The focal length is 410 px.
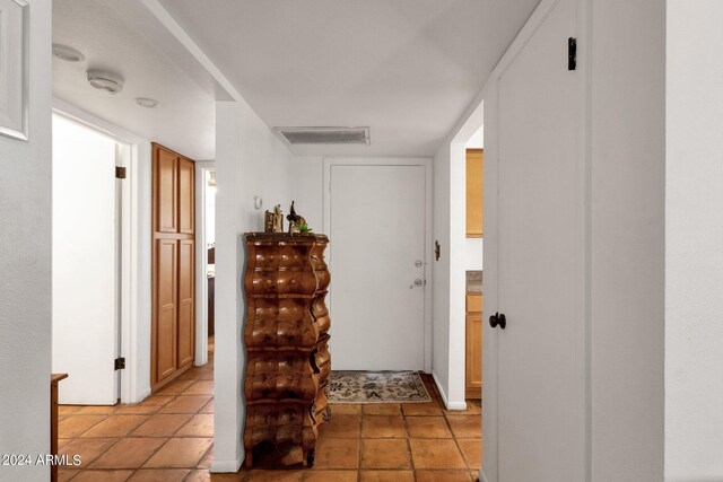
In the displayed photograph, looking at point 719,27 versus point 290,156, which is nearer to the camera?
point 719,27

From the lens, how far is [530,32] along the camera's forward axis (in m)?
1.59

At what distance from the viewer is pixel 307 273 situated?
8.11 feet

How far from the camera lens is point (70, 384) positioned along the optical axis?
10.9 feet

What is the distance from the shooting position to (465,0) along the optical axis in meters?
1.51

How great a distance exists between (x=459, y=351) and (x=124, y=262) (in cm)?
285

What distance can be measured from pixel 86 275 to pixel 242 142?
6.44 ft

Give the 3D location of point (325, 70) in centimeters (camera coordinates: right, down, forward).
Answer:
(-19, -89, 214)

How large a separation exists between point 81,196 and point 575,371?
3.71 m

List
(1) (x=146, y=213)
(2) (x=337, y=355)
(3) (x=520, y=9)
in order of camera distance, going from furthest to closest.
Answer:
(2) (x=337, y=355) > (1) (x=146, y=213) > (3) (x=520, y=9)

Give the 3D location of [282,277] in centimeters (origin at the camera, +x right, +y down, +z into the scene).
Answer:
(-47, 22, 245)

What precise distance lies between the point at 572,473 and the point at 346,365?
122 inches

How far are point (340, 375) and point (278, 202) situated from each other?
1833 mm

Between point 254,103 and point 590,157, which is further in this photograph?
point 254,103

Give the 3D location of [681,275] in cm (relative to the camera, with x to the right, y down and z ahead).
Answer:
(66, 7, 85)

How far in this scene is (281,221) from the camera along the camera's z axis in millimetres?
3125

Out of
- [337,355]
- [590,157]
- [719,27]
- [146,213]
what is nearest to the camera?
[719,27]

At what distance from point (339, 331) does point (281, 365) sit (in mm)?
1746

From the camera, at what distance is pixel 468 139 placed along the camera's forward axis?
3.16m

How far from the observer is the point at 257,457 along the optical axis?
8.29 ft

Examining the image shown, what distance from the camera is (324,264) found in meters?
2.76

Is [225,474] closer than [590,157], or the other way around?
[590,157]

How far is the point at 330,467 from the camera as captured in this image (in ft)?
7.93
